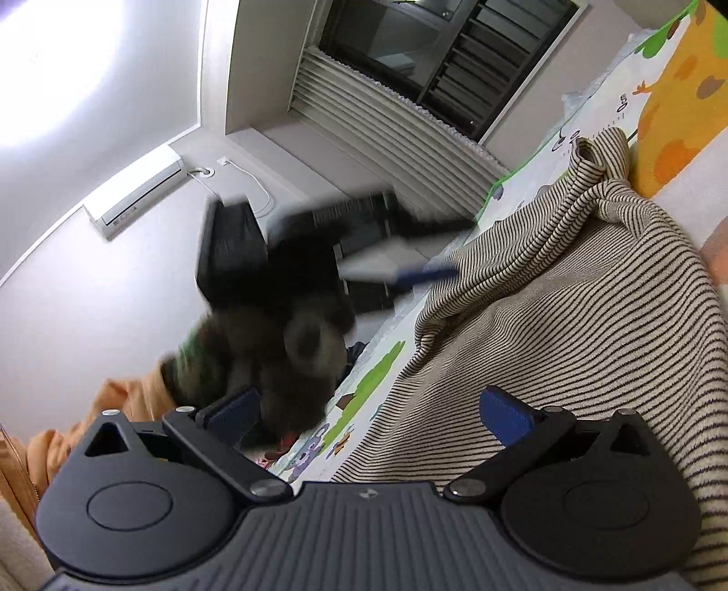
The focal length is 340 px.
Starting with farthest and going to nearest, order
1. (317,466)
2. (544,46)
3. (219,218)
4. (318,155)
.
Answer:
(318,155) > (544,46) > (317,466) > (219,218)

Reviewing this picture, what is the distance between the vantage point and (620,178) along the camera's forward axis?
18.2 cm

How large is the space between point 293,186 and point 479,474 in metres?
2.439

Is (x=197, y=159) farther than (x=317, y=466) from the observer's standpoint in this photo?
Yes

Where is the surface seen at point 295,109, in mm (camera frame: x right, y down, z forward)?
(-648, -1763, 2554)

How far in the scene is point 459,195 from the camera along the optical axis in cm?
225.4

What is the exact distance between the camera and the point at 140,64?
1.388 meters

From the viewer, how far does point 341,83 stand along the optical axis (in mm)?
2146

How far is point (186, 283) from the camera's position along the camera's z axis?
1.777 m

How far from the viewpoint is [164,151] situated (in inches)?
76.32

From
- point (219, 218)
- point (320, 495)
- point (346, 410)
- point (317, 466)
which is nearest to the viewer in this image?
point (320, 495)

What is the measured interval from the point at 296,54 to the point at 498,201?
2.276m

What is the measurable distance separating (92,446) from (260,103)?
9.435ft

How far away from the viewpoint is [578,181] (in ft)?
0.678

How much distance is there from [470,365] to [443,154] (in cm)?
222.0

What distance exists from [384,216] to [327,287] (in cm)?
5.8

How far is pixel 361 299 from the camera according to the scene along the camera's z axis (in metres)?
0.264

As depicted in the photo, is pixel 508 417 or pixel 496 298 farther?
pixel 496 298

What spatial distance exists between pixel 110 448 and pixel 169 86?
2727 millimetres

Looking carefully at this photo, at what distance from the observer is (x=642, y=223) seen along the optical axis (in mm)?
133

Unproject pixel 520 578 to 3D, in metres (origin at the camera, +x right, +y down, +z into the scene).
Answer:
(0.022, 0.039, 0.034)

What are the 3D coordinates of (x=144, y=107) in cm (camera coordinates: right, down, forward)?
(-159.9, -144.5, 168.9)

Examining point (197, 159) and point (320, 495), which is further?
point (197, 159)
